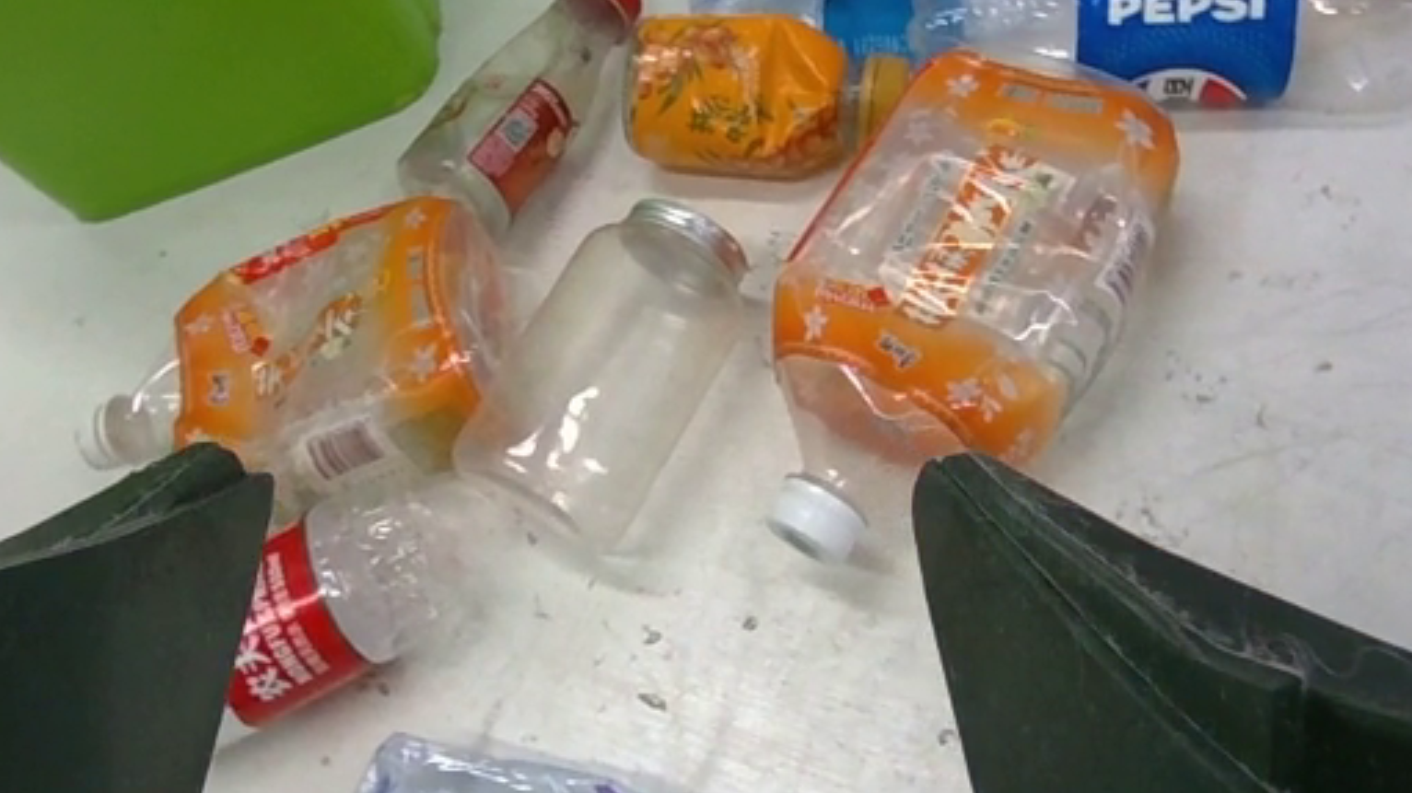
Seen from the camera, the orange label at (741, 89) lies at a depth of 0.497 m.
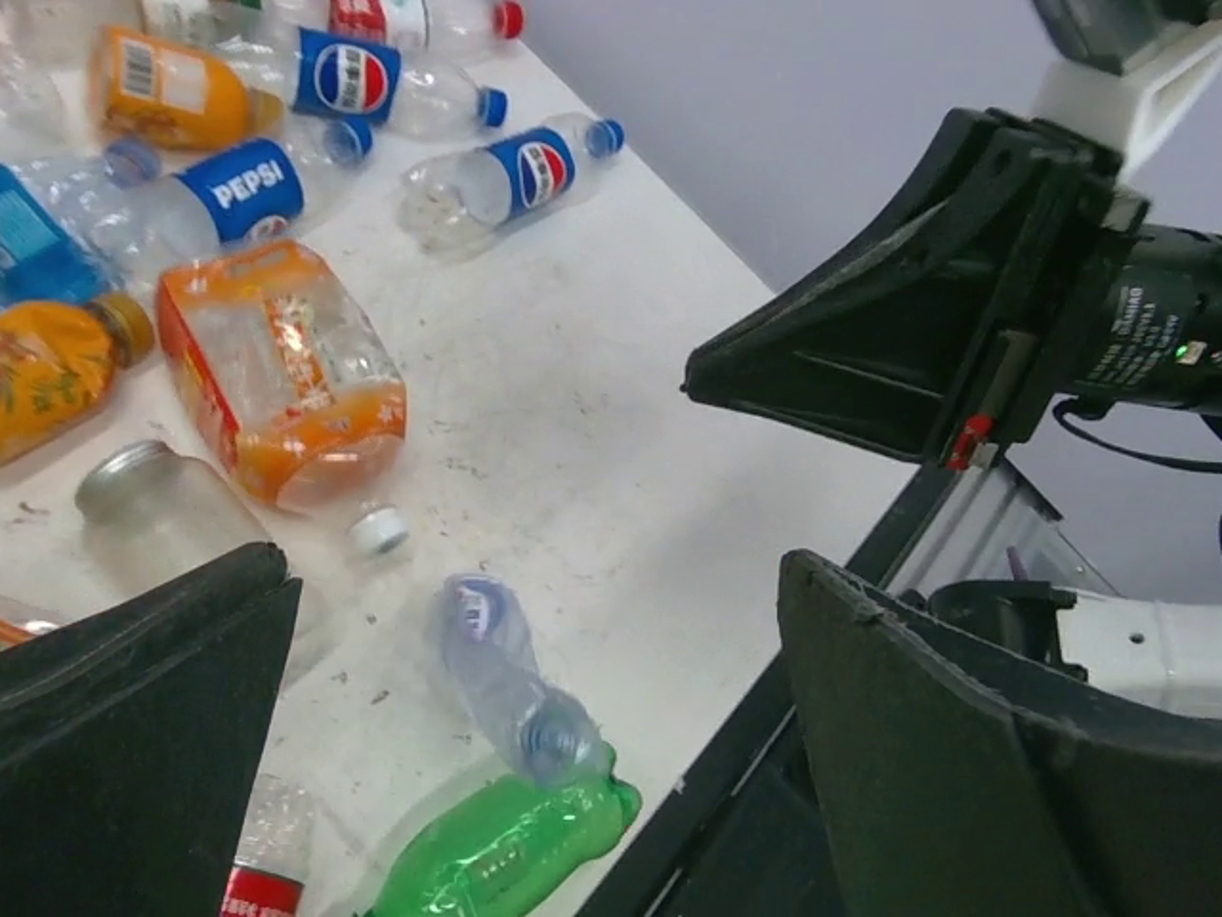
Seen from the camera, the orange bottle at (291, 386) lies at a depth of 0.451 m.
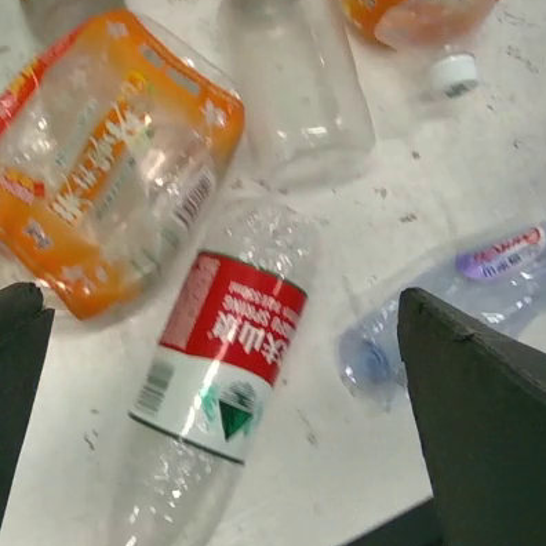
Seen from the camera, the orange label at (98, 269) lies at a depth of 0.298 m.
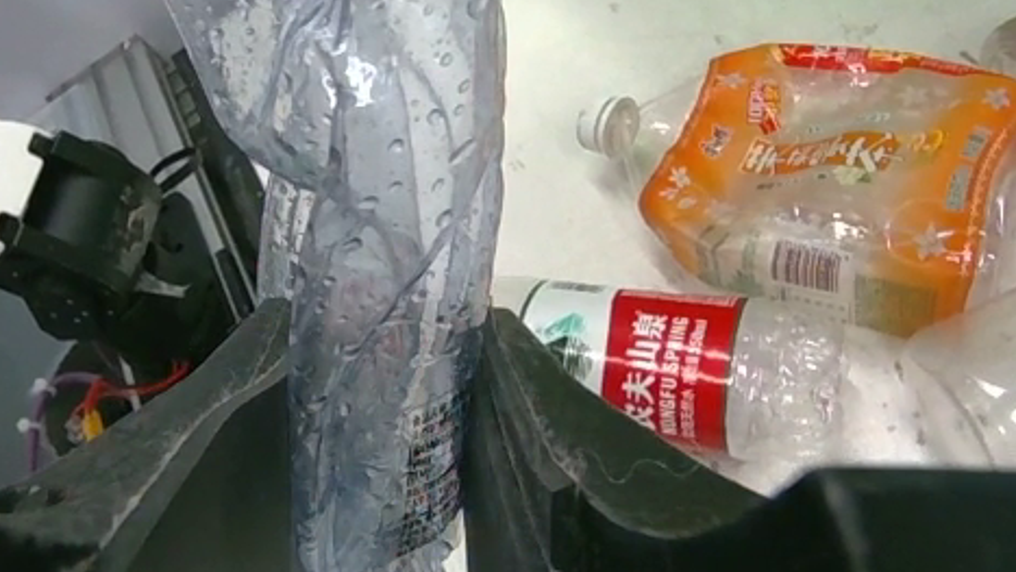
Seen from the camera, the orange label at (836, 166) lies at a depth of 0.391 m.
